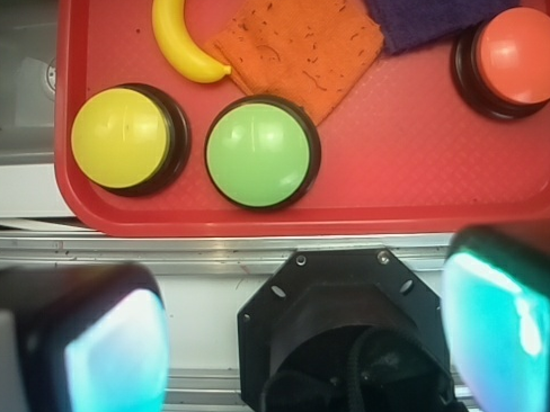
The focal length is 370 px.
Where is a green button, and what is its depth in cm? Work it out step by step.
Position in the image: (260, 153)
Edge pixels: (205, 153), (320, 153)
Span in the image = 320 - 205 = 115 px
Physical span ≈ 8.0 cm
Depth = focal length * physical span / span in the image = 370 * 8.0 / 115 = 25.7 cm
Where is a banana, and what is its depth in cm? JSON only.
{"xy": [179, 33], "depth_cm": 26.9}
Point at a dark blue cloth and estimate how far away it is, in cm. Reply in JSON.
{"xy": [429, 2], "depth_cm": 27.2}
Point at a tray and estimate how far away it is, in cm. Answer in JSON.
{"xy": [418, 180], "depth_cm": 28.9}
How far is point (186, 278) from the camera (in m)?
0.285
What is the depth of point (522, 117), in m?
0.291
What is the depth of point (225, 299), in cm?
28.5
